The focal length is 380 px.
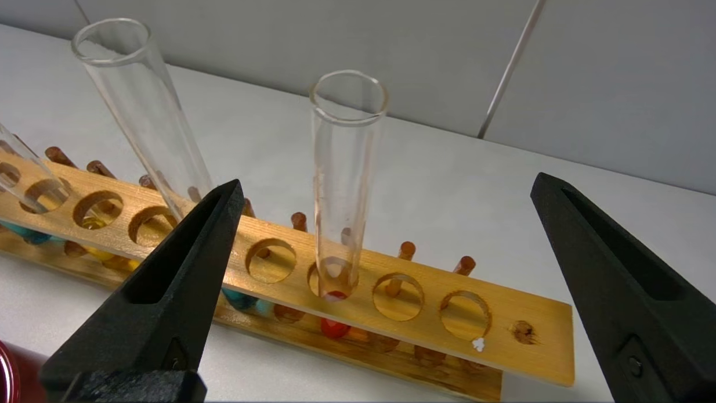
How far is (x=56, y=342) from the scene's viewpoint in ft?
0.745

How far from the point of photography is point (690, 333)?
68mm

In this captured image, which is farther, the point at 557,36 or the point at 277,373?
the point at 557,36

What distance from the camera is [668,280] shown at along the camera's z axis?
81mm

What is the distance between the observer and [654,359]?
0.072m

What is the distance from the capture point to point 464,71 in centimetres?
29.7

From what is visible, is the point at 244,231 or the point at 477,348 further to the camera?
the point at 244,231

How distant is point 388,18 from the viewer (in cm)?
28.1

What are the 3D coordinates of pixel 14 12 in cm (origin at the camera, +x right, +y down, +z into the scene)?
(-36.0, -19.8, 39.6)

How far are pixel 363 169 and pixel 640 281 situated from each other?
0.230 ft

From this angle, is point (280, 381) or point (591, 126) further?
point (591, 126)

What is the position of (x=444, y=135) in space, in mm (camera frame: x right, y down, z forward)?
(79, -61, 346)

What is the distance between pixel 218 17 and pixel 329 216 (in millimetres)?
289

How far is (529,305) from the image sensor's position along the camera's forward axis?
16.5 centimetres

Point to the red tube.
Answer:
(342, 187)

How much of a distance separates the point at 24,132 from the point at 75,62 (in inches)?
3.99

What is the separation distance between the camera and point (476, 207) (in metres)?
0.301

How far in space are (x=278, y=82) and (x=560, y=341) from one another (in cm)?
31.6
